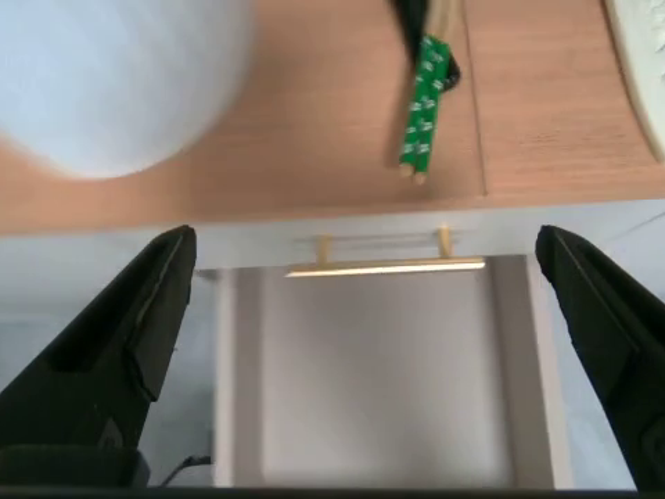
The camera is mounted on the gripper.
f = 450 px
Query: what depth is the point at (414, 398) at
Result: The point at (414, 398) sits about 57.6 cm away.
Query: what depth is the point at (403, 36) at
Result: The point at (403, 36) sits about 22.3 cm away.
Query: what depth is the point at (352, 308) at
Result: The point at (352, 308) sits about 59.9 cm away.
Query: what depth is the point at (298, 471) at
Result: The point at (298, 471) sits about 57.5 cm away.
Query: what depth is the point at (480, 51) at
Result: The point at (480, 51) sits about 21.7 cm away.
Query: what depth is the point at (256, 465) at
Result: The point at (256, 465) sits about 55.3 cm away.
